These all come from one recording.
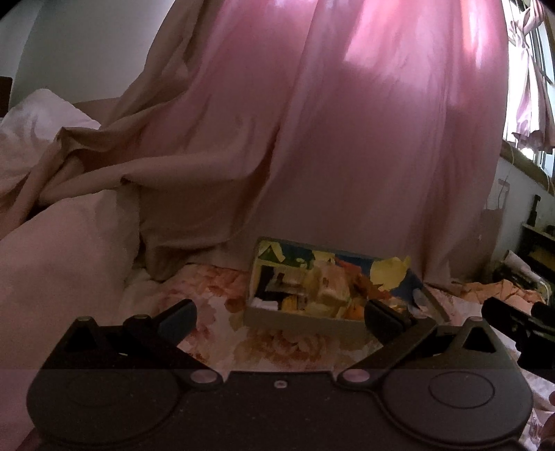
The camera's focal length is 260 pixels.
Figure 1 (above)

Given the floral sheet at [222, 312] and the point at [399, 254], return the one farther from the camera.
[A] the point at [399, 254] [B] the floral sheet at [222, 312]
[A] the point at [399, 254]
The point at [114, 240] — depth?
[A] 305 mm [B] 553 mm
[A] 305 mm
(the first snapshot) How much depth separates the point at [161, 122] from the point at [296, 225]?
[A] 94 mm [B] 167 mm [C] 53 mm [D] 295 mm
[B] 167 mm
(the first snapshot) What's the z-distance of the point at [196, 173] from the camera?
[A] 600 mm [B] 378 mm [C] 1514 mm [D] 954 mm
[B] 378 mm
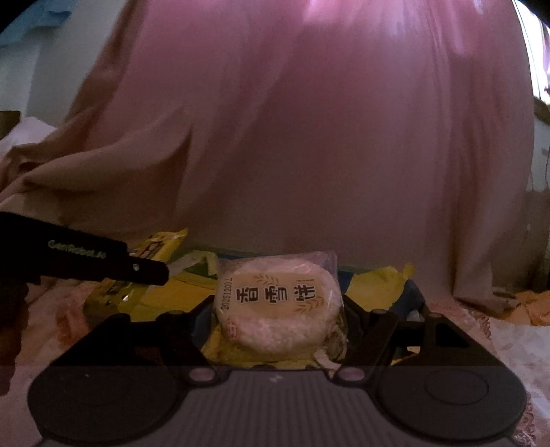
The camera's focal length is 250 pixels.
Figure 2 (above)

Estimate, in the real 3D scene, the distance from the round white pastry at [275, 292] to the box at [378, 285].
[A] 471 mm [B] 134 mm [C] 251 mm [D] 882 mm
[C] 251 mm
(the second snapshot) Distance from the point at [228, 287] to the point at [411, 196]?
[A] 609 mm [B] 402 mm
[B] 402 mm
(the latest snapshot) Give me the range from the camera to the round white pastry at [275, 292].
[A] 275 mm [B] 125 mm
[B] 125 mm
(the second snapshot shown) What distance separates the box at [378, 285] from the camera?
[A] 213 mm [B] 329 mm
[B] 329 mm
